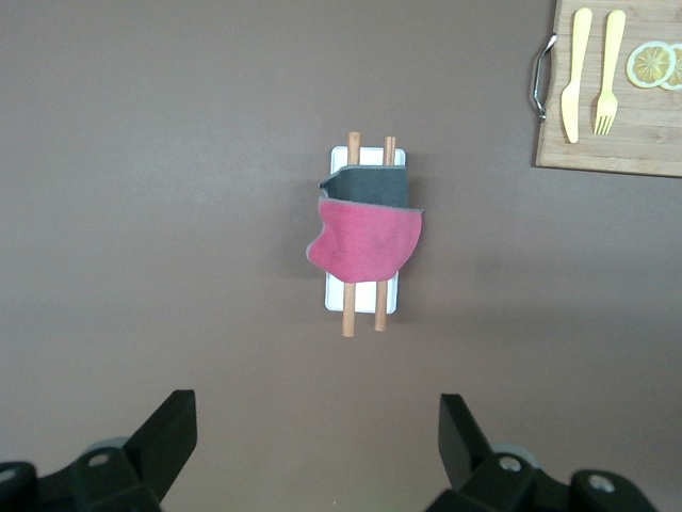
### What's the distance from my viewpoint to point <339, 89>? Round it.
Point <339, 89> sits about 23 in away.

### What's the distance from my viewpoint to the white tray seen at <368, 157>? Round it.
The white tray seen at <368, 157> sits about 23 in away.

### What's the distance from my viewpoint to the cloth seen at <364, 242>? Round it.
The cloth seen at <364, 242> sits about 19 in away.

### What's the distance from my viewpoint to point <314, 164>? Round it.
Point <314, 164> sits about 24 in away.

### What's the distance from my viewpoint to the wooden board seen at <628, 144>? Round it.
The wooden board seen at <628, 144> sits about 23 in away.

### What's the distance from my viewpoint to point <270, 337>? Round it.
Point <270, 337> sits about 25 in away.

